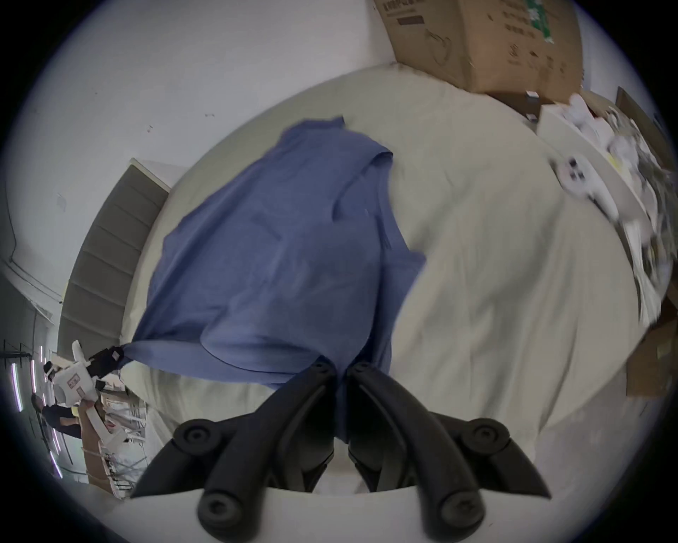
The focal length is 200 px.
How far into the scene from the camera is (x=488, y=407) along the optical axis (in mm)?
114

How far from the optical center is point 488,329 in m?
0.142

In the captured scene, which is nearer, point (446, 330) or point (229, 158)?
point (446, 330)

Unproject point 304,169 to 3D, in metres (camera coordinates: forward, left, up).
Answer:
(0.276, 0.052, 0.155)

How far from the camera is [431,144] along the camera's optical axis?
24.8 cm

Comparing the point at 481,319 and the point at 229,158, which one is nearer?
the point at 481,319

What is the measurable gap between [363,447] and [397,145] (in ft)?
1.169

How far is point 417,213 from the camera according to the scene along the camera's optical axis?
21.2cm

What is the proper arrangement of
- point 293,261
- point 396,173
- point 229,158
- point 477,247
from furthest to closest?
point 229,158 → point 396,173 → point 293,261 → point 477,247

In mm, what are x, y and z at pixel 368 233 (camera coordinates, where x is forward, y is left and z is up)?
(211, -32, 41)

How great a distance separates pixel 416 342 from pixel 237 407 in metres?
0.227

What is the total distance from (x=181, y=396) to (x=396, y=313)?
381mm

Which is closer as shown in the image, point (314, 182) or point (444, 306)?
point (444, 306)

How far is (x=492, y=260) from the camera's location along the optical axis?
0.162 meters

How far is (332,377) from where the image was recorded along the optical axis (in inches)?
3.28

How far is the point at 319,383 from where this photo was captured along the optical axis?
0.076 meters

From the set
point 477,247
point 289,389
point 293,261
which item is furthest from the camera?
point 293,261

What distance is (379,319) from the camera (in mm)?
171

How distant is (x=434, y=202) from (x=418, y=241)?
0.189ft

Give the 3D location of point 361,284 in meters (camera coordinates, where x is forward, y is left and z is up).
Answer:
(0.188, -0.022, -0.011)

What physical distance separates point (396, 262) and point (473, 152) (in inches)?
8.59

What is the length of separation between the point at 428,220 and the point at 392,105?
342mm

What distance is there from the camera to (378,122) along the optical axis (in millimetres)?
318
